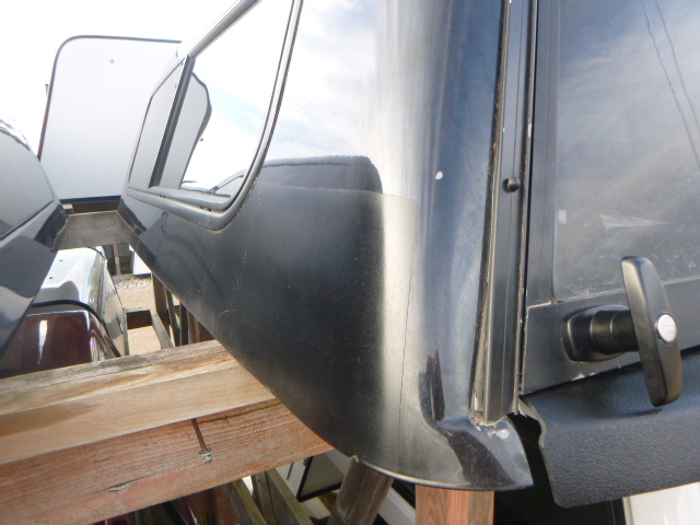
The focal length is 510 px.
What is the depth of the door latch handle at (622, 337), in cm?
38.7
